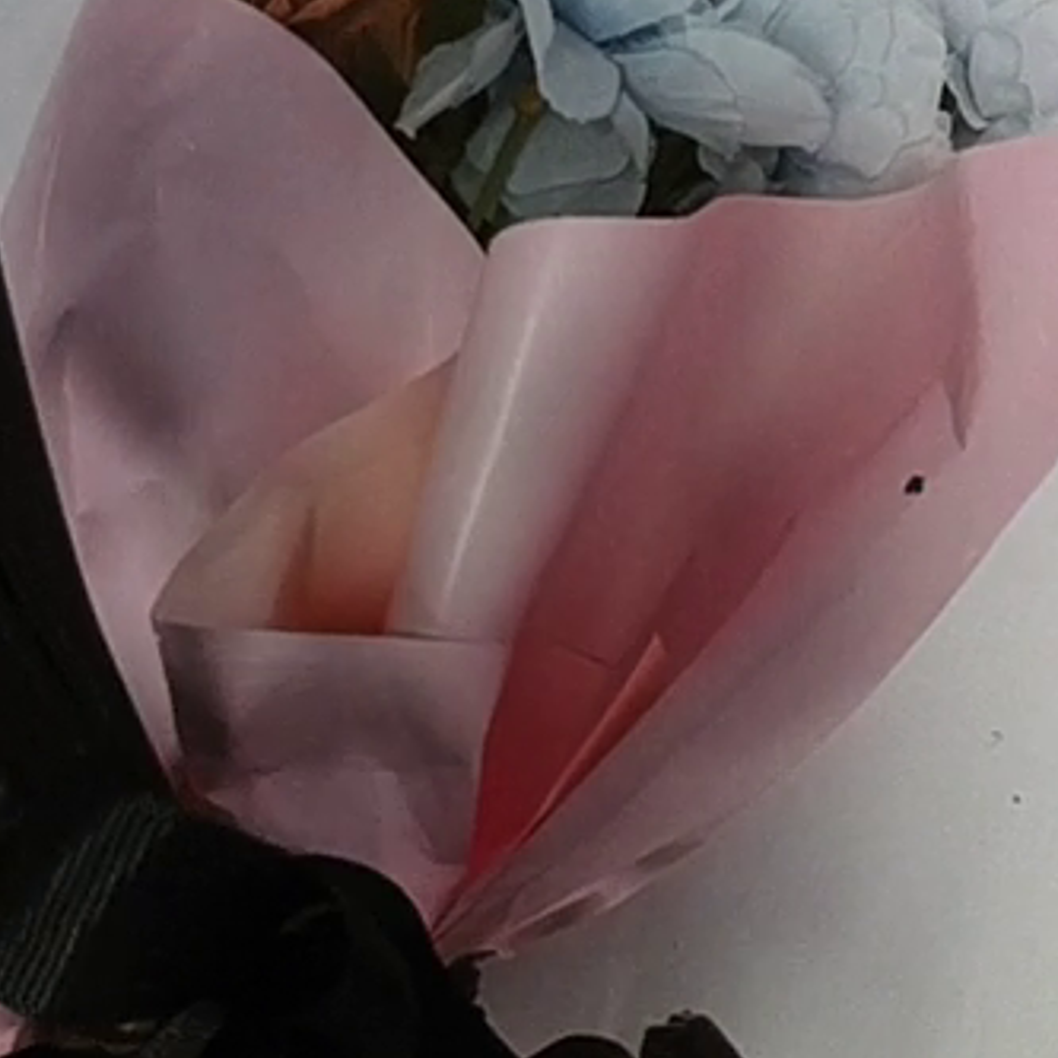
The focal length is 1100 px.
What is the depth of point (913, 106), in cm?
16.8
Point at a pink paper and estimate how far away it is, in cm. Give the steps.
Location: (506, 557)
Edge pixels: (466, 950), (593, 221)
Size in pixels = √((593 - 466)² + (950 - 221)²) = 740 px
Real size ≈ 9.1 cm
Depth = focal length · real size / size in pixels = 1100 · 9.1 / 740 = 13.5 cm
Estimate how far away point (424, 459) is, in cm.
13.6
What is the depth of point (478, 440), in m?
0.131
